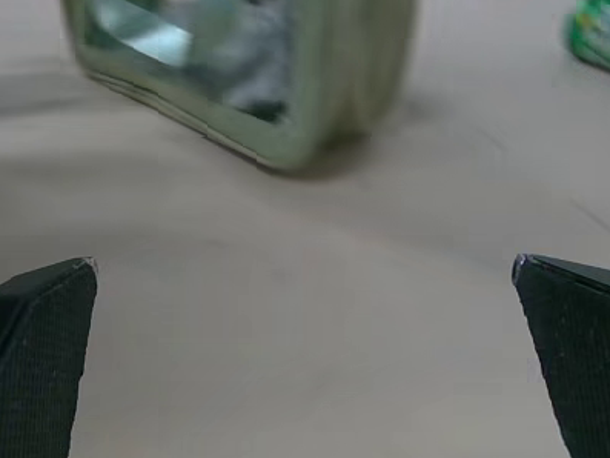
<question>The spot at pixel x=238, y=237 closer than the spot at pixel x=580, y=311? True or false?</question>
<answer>false</answer>
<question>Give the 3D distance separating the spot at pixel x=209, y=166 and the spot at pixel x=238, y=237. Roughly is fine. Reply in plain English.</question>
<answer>roughly 3 inches</answer>
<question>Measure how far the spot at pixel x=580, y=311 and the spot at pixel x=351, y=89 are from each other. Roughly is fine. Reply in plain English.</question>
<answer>Somewhere around 10 inches.</answer>
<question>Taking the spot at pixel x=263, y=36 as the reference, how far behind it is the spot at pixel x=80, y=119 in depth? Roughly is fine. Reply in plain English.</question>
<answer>My estimate is 3 inches.</answer>
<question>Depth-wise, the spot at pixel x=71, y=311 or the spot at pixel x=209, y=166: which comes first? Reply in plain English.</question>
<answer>It's the spot at pixel x=71, y=311.</answer>
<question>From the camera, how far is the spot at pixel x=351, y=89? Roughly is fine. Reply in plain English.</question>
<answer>Maybe 12 inches.</answer>
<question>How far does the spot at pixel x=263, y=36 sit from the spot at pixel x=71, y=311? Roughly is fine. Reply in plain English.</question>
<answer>Roughly 10 inches in a straight line.</answer>
